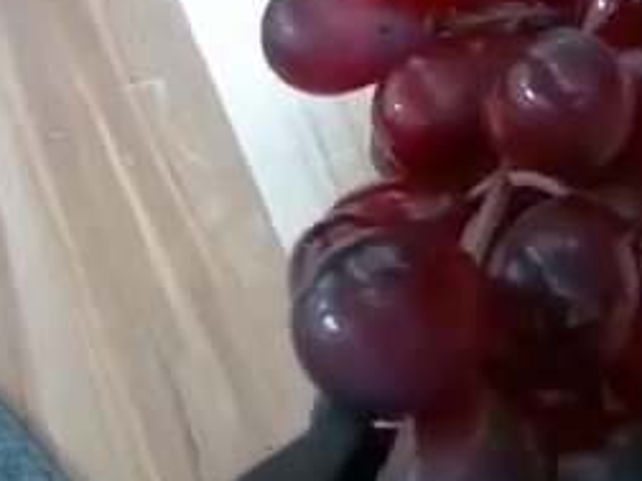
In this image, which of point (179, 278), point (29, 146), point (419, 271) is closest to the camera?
point (419, 271)

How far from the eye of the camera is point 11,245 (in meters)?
0.146

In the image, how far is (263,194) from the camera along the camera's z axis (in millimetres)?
138

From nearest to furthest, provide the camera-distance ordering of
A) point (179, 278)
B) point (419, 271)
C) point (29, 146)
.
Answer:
1. point (419, 271)
2. point (179, 278)
3. point (29, 146)

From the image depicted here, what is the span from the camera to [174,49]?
15.9cm

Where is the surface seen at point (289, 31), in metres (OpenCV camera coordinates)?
(-0.003, -0.026, 0.107)

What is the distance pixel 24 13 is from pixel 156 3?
28mm

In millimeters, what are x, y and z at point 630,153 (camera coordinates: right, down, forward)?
(36, -10, 93)

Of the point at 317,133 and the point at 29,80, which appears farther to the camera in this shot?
the point at 29,80

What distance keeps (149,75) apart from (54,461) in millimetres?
71

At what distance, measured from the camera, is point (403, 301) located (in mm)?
73

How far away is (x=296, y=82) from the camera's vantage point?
11.1 cm

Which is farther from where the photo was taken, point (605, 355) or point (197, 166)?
point (197, 166)

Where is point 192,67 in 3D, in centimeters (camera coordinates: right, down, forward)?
(-2.2, -3.1, 15.6)

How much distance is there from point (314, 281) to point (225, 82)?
8.2cm

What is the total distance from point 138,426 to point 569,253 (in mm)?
73

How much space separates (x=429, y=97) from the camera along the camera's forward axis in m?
0.096

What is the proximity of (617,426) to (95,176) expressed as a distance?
10.2cm

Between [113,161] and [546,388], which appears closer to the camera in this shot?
[546,388]

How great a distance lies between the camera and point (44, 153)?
6.07 inches

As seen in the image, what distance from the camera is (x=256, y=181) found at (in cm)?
14.0

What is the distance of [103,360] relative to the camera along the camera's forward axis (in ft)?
0.427
